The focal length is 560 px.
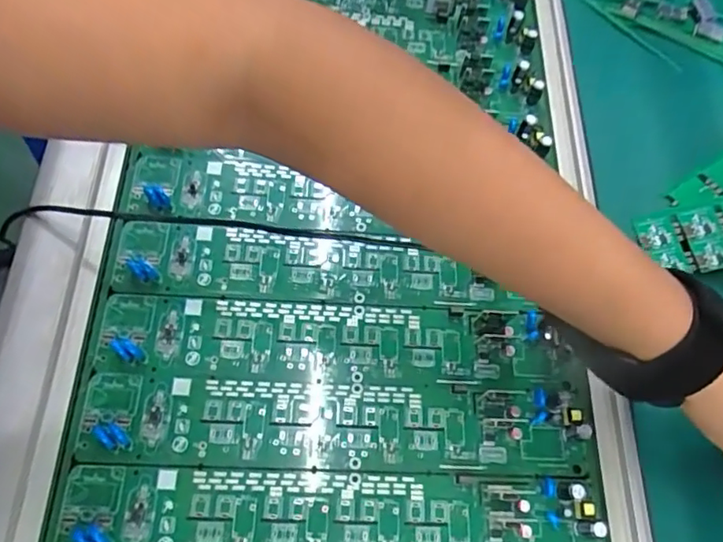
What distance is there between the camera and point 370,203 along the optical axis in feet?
0.769

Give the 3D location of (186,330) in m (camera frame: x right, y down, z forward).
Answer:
(-0.105, 0.036, 0.332)

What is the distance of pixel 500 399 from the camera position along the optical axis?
33.0 cm

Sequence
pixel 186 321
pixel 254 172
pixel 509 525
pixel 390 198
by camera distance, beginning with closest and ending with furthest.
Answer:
1. pixel 390 198
2. pixel 509 525
3. pixel 186 321
4. pixel 254 172

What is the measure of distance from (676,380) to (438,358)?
0.460ft

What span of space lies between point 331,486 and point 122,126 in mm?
210

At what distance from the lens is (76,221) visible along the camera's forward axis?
339 mm

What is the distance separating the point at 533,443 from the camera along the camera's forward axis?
322 millimetres

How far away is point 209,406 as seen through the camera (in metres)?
0.315

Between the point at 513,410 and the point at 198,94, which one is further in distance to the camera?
the point at 513,410

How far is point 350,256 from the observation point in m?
0.363

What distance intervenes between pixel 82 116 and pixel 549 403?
11.12 inches

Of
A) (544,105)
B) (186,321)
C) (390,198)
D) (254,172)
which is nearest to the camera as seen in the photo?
(390,198)

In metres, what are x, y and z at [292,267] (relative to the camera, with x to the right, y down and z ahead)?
(-0.044, -0.002, 0.356)

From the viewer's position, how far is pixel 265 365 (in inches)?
12.95

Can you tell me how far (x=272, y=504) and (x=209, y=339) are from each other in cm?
10.0

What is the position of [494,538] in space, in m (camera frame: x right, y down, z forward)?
(0.072, 0.144, 0.299)

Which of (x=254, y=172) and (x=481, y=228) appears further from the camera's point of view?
(x=254, y=172)

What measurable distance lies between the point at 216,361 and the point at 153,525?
9.1cm

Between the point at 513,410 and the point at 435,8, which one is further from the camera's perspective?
the point at 435,8

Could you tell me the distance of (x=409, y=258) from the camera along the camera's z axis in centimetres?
36.6

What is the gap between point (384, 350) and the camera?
339mm

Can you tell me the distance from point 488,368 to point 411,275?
0.248 feet
